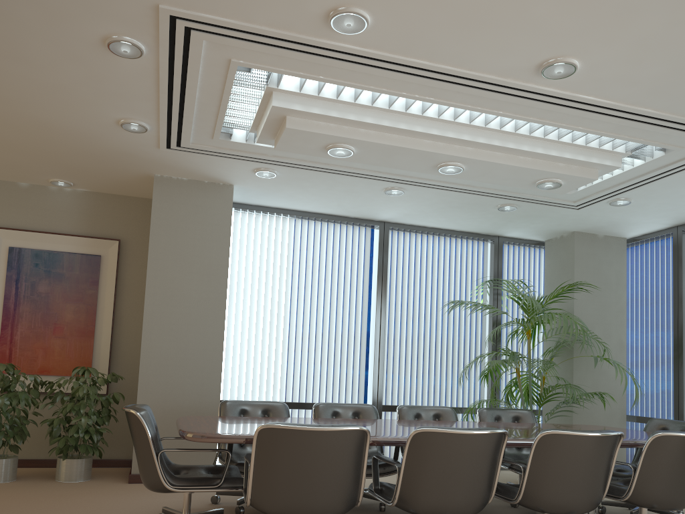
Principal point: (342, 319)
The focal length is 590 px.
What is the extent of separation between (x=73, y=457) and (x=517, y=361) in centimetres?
462

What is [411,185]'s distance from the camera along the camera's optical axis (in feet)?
19.2

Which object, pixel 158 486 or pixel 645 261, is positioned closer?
pixel 158 486

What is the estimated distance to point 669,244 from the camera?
7.19m

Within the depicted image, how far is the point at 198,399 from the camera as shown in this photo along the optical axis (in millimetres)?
5884

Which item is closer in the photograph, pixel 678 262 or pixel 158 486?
pixel 158 486

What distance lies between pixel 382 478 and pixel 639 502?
3.02 metres

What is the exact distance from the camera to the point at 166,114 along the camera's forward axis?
4.46 metres

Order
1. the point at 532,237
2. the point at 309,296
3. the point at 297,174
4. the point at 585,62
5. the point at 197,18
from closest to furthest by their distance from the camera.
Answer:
the point at 197,18, the point at 585,62, the point at 297,174, the point at 309,296, the point at 532,237

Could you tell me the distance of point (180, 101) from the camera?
13.9 ft

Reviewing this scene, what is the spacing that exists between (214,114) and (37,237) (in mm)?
3095

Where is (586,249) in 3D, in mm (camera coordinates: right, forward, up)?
(3068, 7403, 884)

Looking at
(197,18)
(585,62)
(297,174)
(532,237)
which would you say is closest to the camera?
(197,18)

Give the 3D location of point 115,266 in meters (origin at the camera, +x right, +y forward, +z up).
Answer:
(-2.53, 6.57, 0.60)

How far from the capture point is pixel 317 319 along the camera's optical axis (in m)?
7.08

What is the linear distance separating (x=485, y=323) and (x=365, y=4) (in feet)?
17.5

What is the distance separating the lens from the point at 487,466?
11.4 ft

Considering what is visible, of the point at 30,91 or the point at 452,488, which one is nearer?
the point at 452,488

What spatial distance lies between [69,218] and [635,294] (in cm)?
697

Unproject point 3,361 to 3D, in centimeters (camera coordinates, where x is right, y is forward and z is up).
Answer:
(-356, 619, -43)

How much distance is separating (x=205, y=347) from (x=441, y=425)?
2.52 metres

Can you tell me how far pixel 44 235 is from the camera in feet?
21.0

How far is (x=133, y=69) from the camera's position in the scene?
12.6ft
